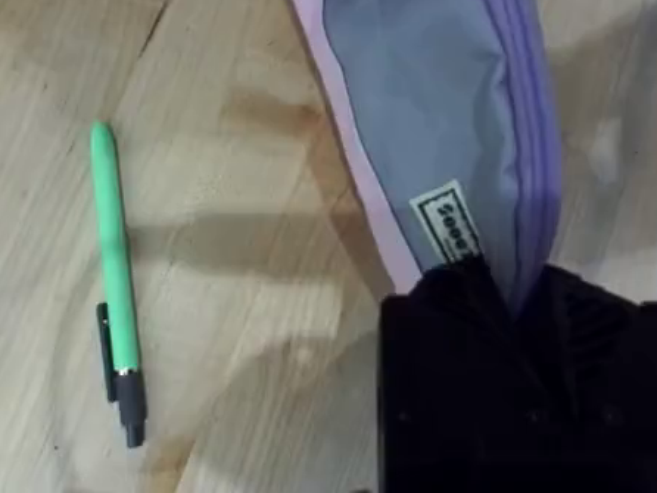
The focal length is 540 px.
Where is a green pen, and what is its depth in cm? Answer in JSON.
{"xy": [117, 280], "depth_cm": 24.0}
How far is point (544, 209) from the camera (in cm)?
17.7
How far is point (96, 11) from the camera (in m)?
0.258
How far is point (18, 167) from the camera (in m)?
0.246
